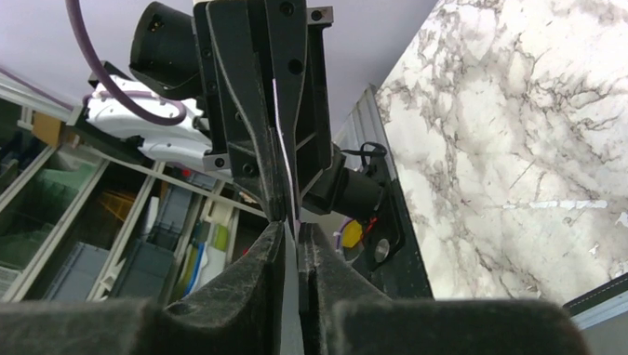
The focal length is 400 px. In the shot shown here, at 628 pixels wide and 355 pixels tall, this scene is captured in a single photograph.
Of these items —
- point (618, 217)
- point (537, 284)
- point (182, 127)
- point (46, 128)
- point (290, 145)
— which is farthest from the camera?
point (46, 128)

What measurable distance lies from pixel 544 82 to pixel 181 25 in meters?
0.31

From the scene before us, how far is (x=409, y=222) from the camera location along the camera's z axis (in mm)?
482

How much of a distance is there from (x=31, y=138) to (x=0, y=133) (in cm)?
18.0

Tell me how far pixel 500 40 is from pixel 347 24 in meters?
0.31

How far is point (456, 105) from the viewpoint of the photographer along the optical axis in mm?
477

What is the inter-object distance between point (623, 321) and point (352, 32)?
59.1 centimetres

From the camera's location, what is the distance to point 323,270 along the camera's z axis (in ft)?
0.31

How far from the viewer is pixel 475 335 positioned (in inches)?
1.26

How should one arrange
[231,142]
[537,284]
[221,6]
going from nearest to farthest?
[221,6] < [231,142] < [537,284]

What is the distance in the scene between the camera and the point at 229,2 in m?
0.20

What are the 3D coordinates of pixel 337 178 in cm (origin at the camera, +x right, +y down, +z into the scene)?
(3.0, 0.2, 51.6)

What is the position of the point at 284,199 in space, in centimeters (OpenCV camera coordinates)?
(-1.3, 0.9, 17.4)

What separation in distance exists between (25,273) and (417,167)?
2258mm

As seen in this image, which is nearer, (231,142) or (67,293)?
(231,142)

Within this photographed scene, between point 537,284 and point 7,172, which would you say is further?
point 7,172

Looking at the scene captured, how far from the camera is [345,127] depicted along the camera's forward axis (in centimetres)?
81.4

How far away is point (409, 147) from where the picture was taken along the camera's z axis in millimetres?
545

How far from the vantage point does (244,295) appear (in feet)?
0.26

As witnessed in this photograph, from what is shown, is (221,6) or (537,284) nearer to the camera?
(221,6)

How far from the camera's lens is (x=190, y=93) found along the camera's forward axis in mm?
303

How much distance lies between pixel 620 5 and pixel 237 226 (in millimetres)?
2583

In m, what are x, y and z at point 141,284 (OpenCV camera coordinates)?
(-0.982, 0.613, 2.288)
